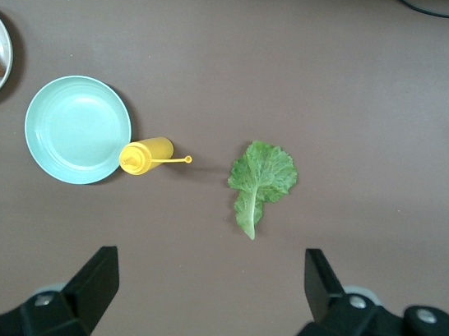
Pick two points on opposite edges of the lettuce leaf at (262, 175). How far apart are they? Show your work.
True size ≈ 14.6 cm
Endpoints: (235, 213), (282, 149)
Apparent size = √((282 - 235)² + (213 - 149)²) = 79 px
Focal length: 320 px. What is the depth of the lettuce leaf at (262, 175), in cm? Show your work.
Depth = focal length × true size / apparent size = 320 × 14.6 / 79 = 59.1 cm
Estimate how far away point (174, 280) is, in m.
0.620
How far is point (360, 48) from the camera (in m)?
0.573
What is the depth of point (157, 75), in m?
0.589
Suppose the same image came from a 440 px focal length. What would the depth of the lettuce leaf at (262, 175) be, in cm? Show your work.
Depth = focal length × true size / apparent size = 440 × 14.6 / 79 = 81.3 cm
